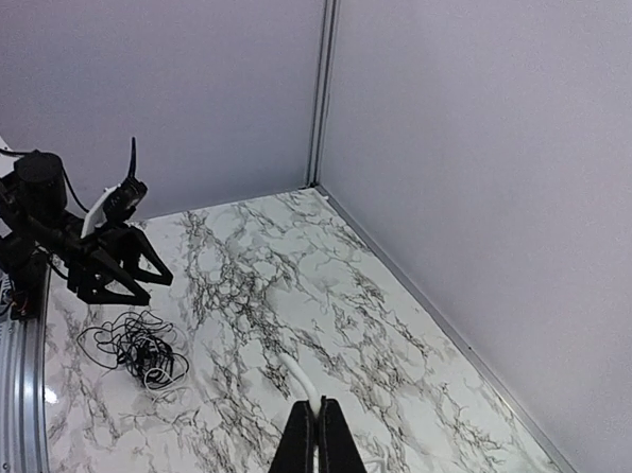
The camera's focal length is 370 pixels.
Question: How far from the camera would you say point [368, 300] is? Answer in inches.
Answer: 27.4 in

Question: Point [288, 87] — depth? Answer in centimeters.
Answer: 88.7 cm

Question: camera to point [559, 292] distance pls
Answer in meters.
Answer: 0.446 m

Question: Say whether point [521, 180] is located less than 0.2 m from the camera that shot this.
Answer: No

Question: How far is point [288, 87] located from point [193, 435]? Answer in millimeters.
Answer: 804 mm

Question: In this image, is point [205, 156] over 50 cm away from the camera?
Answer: Yes

